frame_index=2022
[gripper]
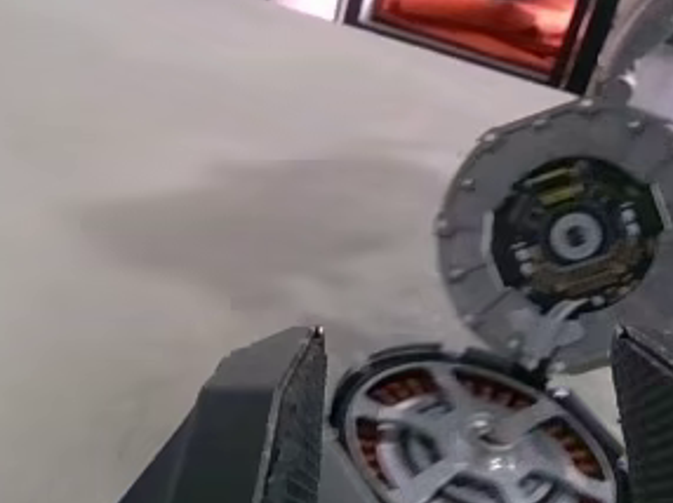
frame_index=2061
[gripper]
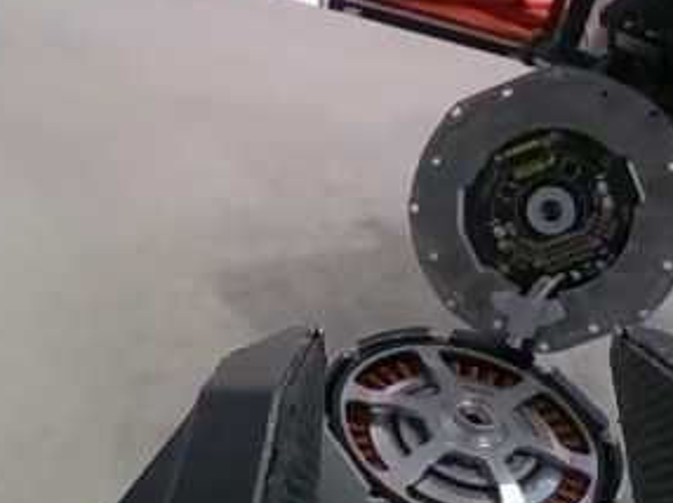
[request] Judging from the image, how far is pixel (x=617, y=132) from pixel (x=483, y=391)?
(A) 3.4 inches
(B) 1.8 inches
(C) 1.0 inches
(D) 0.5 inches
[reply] A
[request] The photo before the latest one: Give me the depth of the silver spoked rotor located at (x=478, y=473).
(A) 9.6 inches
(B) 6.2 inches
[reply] A
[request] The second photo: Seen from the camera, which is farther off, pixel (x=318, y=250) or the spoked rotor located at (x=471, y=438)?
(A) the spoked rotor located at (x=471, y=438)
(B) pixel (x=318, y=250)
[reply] B
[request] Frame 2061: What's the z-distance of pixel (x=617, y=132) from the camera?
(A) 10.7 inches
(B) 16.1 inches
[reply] A
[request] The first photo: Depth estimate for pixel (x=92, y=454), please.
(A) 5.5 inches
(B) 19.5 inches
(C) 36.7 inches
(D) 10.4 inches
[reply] D
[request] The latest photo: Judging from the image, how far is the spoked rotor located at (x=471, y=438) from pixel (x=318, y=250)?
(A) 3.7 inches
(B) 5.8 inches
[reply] B
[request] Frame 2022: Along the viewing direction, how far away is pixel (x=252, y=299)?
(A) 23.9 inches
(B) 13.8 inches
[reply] B
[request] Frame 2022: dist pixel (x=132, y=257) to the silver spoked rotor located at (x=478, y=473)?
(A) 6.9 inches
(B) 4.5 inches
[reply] A
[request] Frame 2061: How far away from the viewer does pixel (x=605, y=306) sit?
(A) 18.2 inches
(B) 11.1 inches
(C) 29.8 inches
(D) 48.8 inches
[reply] B
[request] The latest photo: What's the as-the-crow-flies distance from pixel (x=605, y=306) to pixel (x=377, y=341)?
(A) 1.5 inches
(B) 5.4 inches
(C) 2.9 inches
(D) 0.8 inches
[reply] C
